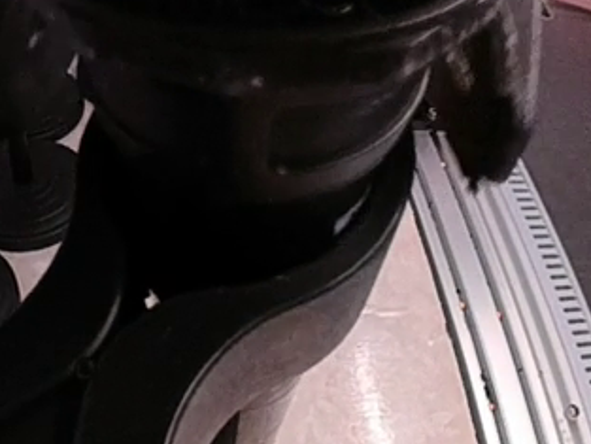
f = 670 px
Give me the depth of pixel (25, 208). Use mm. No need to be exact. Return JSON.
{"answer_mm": 481}

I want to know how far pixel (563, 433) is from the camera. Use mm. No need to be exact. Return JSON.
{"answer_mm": 442}

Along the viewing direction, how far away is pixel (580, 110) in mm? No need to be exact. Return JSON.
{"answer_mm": 708}

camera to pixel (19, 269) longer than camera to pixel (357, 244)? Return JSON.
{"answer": true}

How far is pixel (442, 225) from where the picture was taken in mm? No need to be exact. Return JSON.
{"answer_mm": 558}

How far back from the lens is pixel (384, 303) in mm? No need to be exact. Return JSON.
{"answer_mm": 496}

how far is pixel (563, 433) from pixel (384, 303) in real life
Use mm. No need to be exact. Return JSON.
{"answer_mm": 167}

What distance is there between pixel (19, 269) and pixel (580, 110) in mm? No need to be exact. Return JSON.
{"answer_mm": 604}

